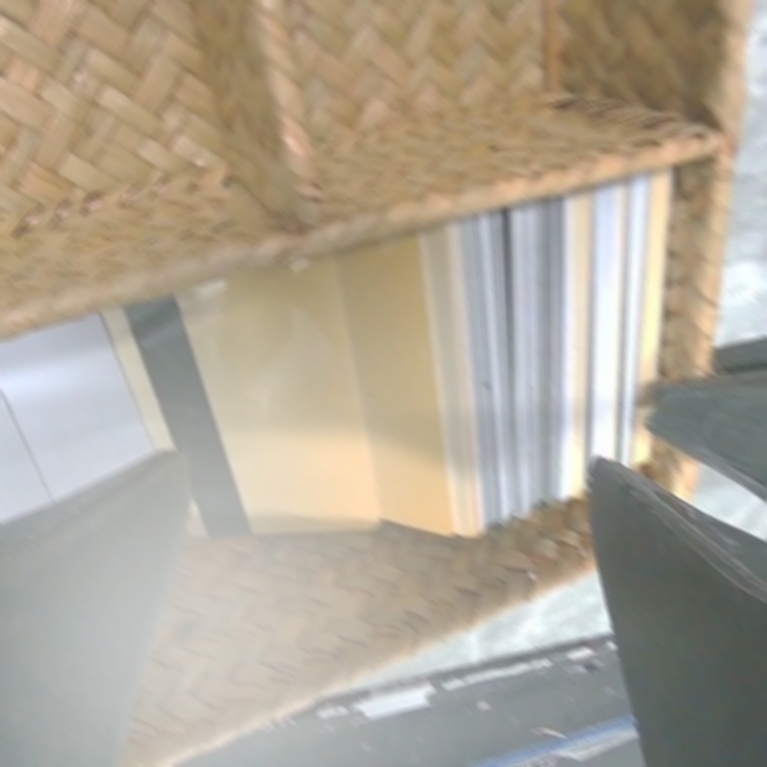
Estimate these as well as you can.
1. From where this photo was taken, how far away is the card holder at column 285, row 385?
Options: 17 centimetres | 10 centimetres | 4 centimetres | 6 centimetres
17 centimetres
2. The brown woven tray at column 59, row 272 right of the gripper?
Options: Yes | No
No
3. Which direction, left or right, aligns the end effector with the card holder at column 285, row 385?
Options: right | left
left
